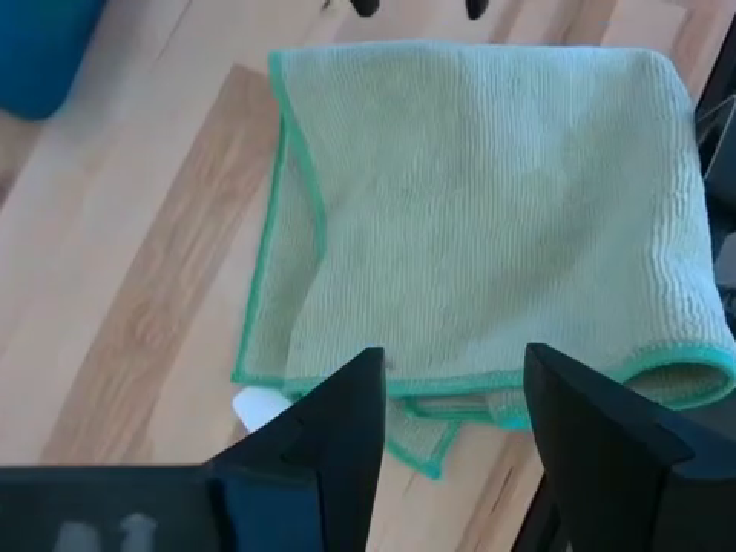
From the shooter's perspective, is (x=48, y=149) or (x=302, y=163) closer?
(x=302, y=163)

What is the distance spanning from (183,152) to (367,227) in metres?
0.116

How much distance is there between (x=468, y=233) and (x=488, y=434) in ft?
0.311

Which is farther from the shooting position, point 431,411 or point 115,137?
point 115,137

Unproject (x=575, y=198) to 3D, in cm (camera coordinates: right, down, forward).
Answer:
(8.8, -3.3, 20.3)

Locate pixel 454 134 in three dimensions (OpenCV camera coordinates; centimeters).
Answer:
(4.0, -6.4, 22.3)

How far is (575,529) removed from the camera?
79 millimetres

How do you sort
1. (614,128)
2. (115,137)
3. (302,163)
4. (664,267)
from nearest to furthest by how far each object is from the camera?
(664,267) → (614,128) → (302,163) → (115,137)

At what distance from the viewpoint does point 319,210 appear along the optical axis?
10.05 inches

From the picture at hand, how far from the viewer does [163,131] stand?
0.282 metres

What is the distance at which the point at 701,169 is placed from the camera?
18.2 cm

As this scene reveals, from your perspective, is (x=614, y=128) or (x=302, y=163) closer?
(x=614, y=128)

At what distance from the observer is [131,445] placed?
0.260 meters

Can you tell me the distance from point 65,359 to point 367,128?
0.199 metres

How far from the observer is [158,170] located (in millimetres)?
279

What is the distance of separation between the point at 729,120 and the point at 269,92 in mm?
217

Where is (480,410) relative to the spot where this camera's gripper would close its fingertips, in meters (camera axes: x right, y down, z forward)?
(0.032, 0.040, 0.111)

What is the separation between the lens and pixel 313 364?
23.6 cm

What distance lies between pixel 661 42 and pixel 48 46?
317mm

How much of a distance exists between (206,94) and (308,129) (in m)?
0.069

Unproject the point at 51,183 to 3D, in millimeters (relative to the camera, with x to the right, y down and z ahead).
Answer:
(-176, -52, 290)

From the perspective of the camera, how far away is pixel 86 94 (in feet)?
0.964

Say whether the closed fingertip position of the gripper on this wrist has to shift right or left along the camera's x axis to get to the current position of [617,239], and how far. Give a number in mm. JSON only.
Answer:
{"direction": "right", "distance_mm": 75}

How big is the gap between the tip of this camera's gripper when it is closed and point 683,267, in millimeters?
103

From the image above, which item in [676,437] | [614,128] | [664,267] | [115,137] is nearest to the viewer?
[676,437]

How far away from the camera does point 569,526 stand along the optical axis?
8.1cm

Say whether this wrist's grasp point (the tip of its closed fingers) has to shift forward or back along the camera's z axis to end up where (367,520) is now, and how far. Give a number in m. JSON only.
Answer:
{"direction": "back", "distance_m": 0.022}
